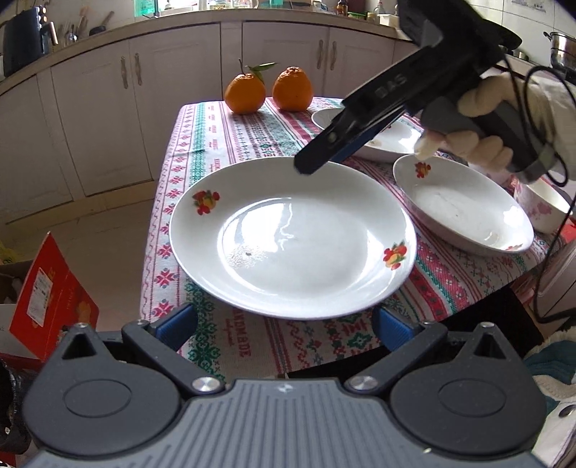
### Report the depth value at the large white plate seen at <291, 237>. Use a full sentence.
The large white plate seen at <291, 237> appears at a camera distance of 21.6 cm.

### Estimate how far from the lens pixel <364, 297> is. Tell me briefly.
The picture puts pixel <364, 297> at a depth of 15.5 cm.

### Out of the patterned tablecloth seen at <230, 133> and pixel <144, 91>, which is closer in? Use a full sentence.
Comparing the patterned tablecloth seen at <230, 133> with pixel <144, 91>, the nearer to the camera is the patterned tablecloth seen at <230, 133>.

### How far is the large white plate seen at <291, 237> located from pixel <364, 297>? Use a full sentence.
The large white plate seen at <291, 237> and pixel <364, 297> sit about 8.3 cm from each other.

